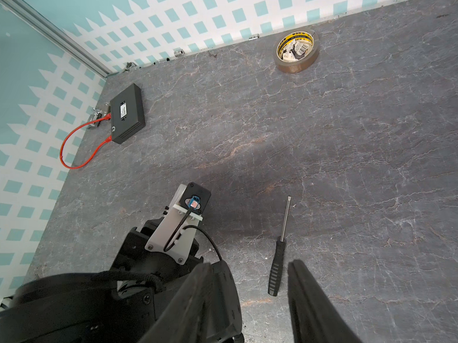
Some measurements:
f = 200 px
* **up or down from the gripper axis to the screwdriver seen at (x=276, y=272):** down
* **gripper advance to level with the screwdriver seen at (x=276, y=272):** 15 cm
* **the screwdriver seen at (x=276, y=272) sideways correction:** 4 cm to the right
